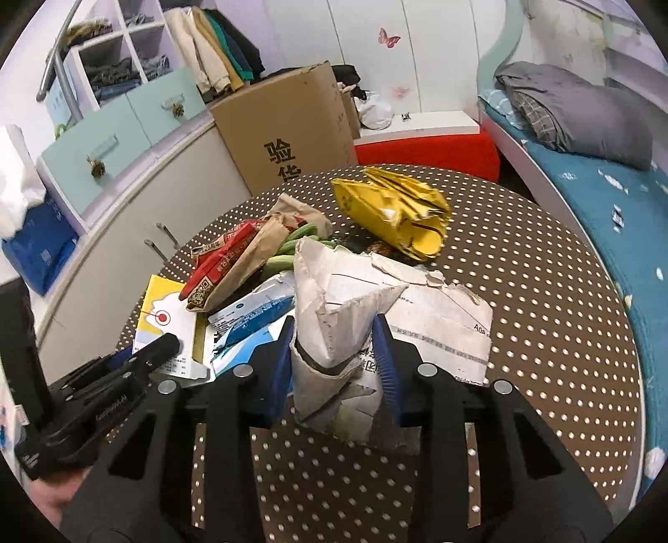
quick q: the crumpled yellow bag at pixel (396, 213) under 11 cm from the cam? no
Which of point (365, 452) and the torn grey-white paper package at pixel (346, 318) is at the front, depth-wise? the torn grey-white paper package at pixel (346, 318)
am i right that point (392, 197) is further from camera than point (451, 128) no
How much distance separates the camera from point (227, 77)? 86.8 cm
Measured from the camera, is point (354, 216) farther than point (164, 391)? yes
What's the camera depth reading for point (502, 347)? 14.4 cm
